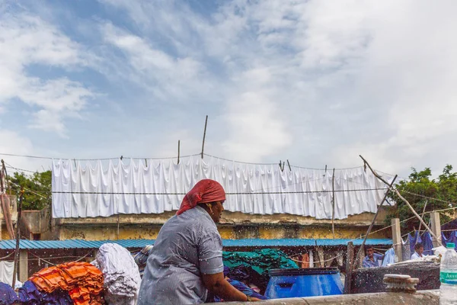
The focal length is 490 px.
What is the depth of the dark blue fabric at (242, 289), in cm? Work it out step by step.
Opposite edges: (213, 301), (267, 298)
Real size ≈ 37.1 cm
Size in the image = √((267 - 213)² + (301 - 298)²) = 54 px
Distance from the camera = focal length · real size / size in the image = 490 · 37.1 / 54 = 336.6 cm
